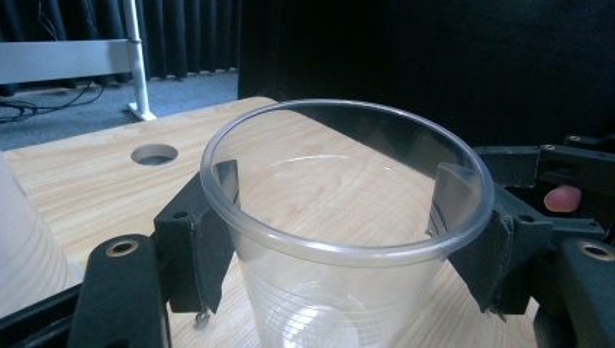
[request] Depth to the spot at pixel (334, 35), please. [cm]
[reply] 133.8 centimeters.
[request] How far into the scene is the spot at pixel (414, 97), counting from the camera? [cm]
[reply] 116.9 centimeters.
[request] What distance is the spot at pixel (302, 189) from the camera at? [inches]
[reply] 5.5 inches.
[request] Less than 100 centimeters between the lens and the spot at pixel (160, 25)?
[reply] No.
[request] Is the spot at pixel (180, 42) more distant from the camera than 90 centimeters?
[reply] Yes.
